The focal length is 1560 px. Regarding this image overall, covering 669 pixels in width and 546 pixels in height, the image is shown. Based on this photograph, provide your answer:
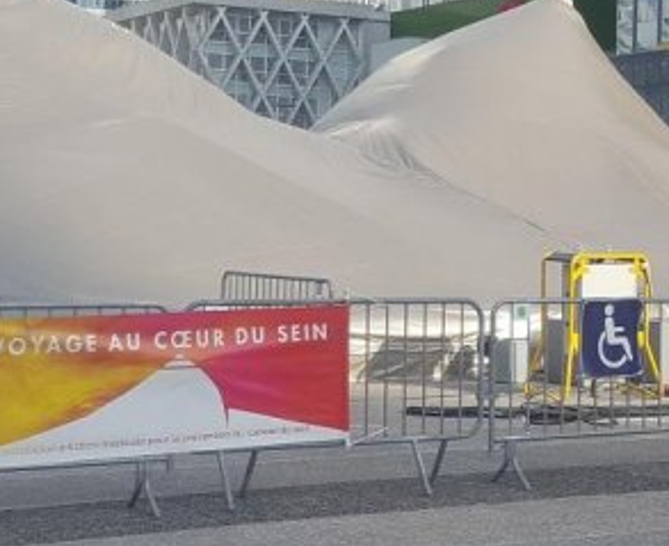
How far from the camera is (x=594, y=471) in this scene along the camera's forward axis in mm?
11762

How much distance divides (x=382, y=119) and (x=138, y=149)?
5.41 meters

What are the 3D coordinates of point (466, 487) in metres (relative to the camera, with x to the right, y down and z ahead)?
(0.92, 1.48, 10.95)

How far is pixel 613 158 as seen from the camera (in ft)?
75.2

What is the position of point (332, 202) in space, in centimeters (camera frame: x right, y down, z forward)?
(-3, -86, 1888)

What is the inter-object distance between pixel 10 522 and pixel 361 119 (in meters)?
15.2

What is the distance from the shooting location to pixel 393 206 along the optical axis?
1964cm

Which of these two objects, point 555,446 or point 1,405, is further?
point 555,446

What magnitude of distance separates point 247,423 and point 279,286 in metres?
7.25

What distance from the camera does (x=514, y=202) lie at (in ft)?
71.6

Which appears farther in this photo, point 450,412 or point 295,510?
point 450,412

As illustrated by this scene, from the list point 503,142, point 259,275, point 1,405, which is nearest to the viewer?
point 1,405

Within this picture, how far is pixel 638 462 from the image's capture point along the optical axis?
12156 millimetres

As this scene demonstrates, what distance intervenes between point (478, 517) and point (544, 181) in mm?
12815

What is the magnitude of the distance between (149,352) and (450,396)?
17.6 ft

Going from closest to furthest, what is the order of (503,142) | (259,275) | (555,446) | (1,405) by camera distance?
(1,405) < (555,446) < (259,275) < (503,142)

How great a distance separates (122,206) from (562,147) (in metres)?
7.85

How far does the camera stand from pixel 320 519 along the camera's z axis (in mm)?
9739

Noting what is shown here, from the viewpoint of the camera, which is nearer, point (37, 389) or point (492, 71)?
point (37, 389)

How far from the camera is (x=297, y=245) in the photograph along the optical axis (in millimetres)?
17859

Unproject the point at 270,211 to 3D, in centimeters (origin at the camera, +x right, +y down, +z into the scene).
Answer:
(-75, -72, 1830)

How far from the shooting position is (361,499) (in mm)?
10461

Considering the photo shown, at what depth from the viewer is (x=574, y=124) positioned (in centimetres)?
2349
